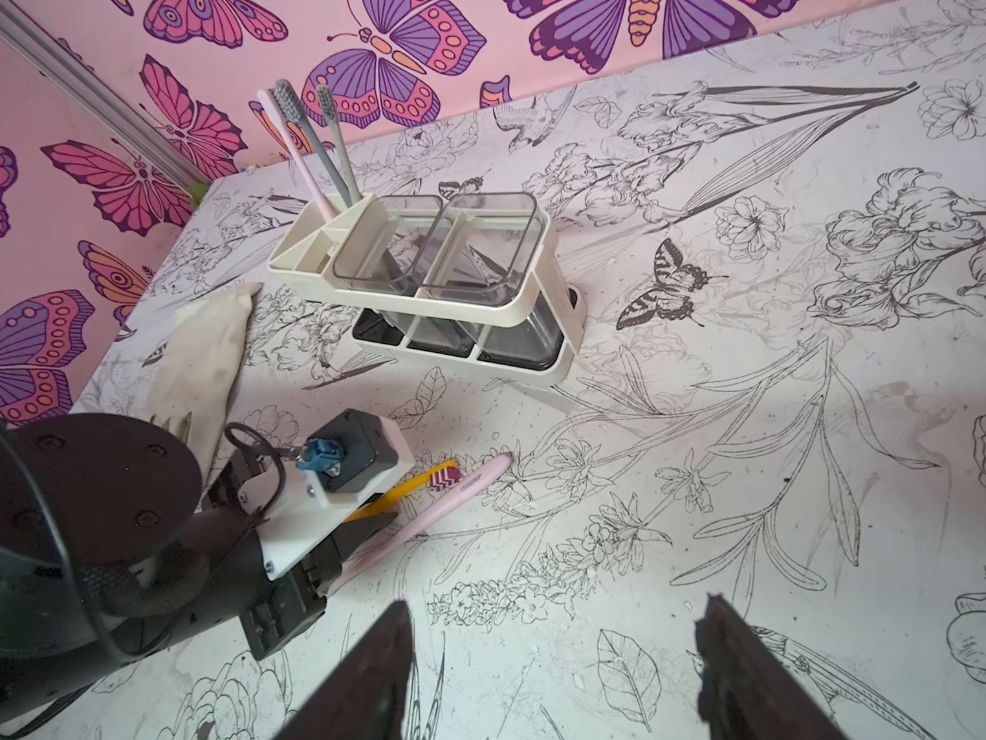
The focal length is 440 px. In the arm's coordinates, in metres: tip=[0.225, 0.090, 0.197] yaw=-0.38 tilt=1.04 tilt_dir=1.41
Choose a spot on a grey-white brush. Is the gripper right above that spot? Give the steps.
Grey-white brush: pixel (330, 111)
Going straight down, the gripper lands at: (668, 644)
Gap right in the picture ≈ -0.175 m
Gap up in the picture ≈ 0.301 m
Picture right, in the arm's axes = (cos(yaw), sin(yaw)) = (cos(-0.38), sin(-0.38)) = (0.929, -0.371)
Picture up, in the arm's axes = (-sin(yaw), cos(yaw)) = (0.371, 0.929)
Move = gap right × picture right + gap up × picture up = -0.175 × (0.929, -0.371) + 0.301 × (0.371, 0.929) = (-0.051, 0.345) m
New position = tip + move = (0.225, 0.090) + (-0.051, 0.345) = (0.174, 0.435) m
Length of the move = √((-0.051)² + 0.345²) = 0.349 m
Lined up (within 0.02 m)? 0.349 ≥ 0.02, so no
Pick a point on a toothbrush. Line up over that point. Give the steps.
Toothbrush: pixel (326, 208)
Going straight down, the gripper lands at: (668, 644)
Gap right in the picture ≈ -0.232 m
Gap up in the picture ≈ 0.295 m
Picture right, in the arm's axes = (cos(yaw), sin(yaw)) = (cos(-0.38), sin(-0.38)) = (0.929, -0.371)
Picture up, in the arm's axes = (-sin(yaw), cos(yaw)) = (0.371, 0.929)
Move = gap right × picture right + gap up × picture up = -0.232 × (0.929, -0.371) + 0.295 × (0.371, 0.929) = (-0.106, 0.360) m
New position = tip + move = (0.225, 0.090) + (-0.106, 0.360) = (0.119, 0.450) m
Length of the move = √((-0.106)² + 0.360²) = 0.375 m
Lined up already (within 0.02 m)? 0.375 ≥ 0.02, so no
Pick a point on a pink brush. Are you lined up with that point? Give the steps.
Pink brush: pixel (477, 483)
Going straight down, the gripper lands at: (668, 644)
Gap right in the picture ≈ -0.126 m
Gap up in the picture ≈ 0.096 m
Picture right, in the arm's axes = (cos(yaw), sin(yaw)) = (cos(-0.38), sin(-0.38)) = (0.929, -0.371)
Picture up, in the arm's axes = (-sin(yaw), cos(yaw)) = (0.371, 0.929)
Move = gap right × picture right + gap up × picture up = -0.126 × (0.929, -0.371) + 0.096 × (0.371, 0.929) = (-0.081, 0.136) m
New position = tip + move = (0.225, 0.090) + (-0.081, 0.136) = (0.144, 0.226) m
Length of the move = √((-0.081)² + 0.136²) = 0.158 m
Lined up (within 0.02 m)? 0.158 ≥ 0.02, so no
